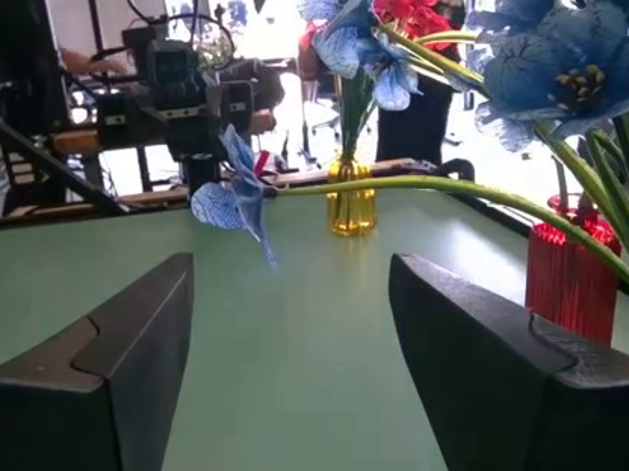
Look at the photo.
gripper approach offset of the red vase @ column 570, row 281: 17.8 cm.
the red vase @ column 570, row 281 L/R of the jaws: Right.
